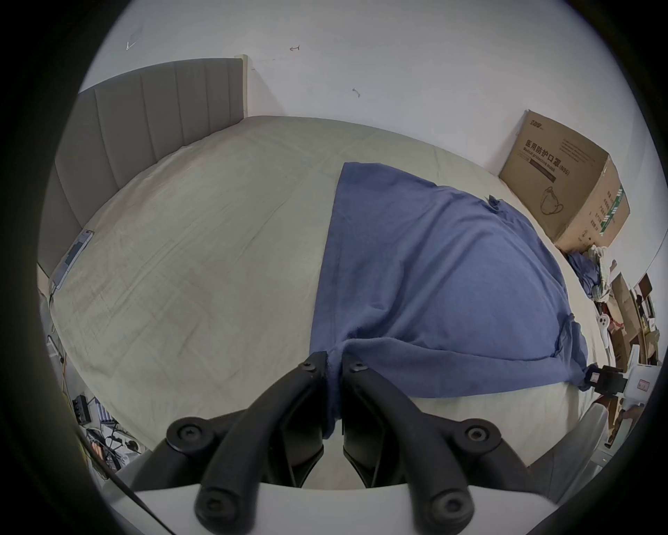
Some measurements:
[request] Please tell me the depth of the surface at column 430, row 304 as seen from the camera.
[reply] The depth is 20.3 cm.
[request] Depth of the surface at column 232, row 359 from the viewer?
[reply] About 14.4 cm from the camera.
[request] For the surface at column 426, row 319 and the surface at column 278, row 216, which is farther from the camera?
[reply] I think the surface at column 278, row 216.
